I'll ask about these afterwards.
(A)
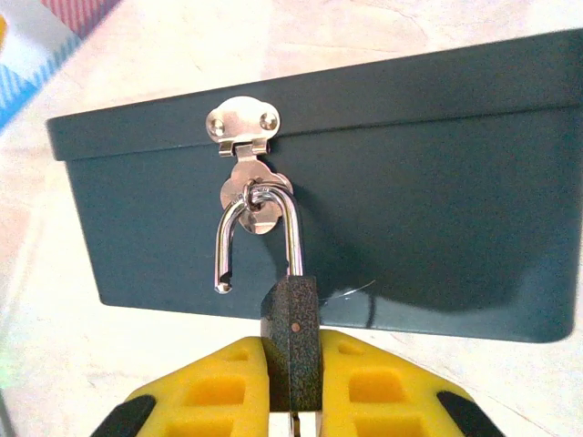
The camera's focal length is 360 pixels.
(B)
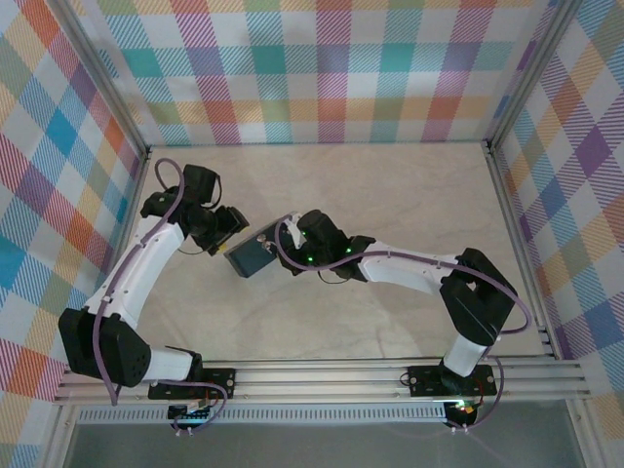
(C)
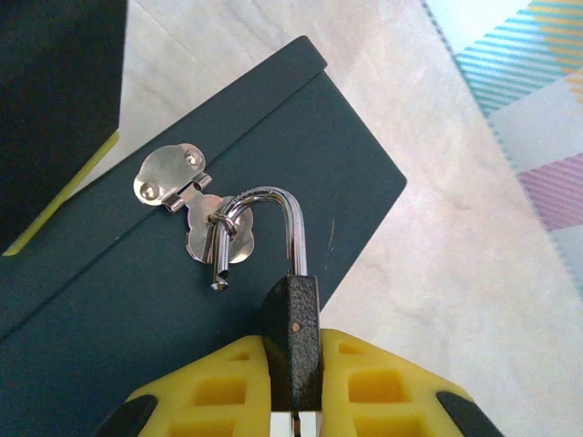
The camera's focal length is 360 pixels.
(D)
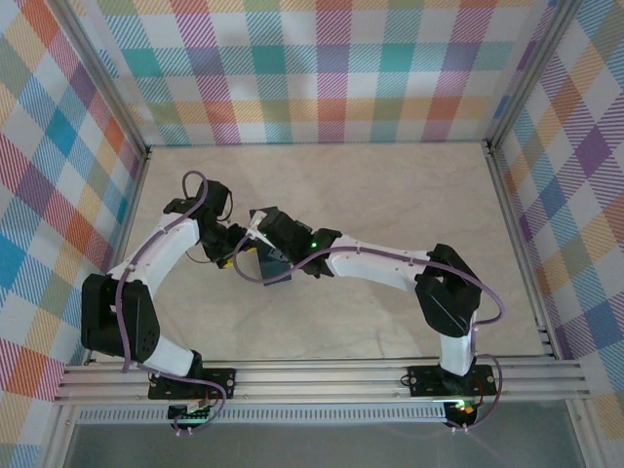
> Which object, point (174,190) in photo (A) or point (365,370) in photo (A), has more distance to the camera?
Point (174,190) in photo (A) sits farther back.
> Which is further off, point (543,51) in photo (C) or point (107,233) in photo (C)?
I'd go with point (543,51) in photo (C).
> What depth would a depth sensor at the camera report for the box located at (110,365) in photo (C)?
That's 9.1 cm.
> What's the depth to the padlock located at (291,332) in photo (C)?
7.6 cm from the camera.
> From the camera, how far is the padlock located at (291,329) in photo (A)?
The camera is 7.7 cm from the padlock located at (291,329) in photo (A).
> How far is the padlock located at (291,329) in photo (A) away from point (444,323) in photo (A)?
Around 5.6 cm.
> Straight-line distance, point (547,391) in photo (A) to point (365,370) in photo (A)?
Just about 15.0 cm.
